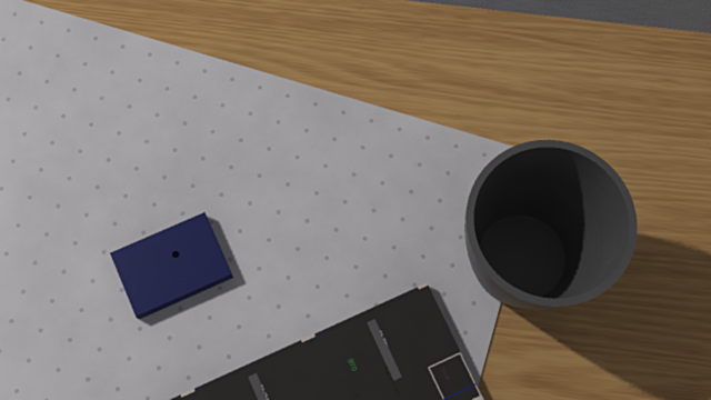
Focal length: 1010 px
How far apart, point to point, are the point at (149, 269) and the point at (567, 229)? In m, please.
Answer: 0.27
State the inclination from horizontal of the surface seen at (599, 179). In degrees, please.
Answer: 84
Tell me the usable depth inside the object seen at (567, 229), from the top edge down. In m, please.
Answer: 0.10
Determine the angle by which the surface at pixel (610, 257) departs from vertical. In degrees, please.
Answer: 7
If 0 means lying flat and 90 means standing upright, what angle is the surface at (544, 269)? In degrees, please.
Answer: 0
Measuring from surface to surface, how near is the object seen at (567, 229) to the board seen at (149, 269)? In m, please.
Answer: 0.15
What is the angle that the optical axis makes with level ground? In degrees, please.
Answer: 74
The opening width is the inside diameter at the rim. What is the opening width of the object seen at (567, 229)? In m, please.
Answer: 0.09
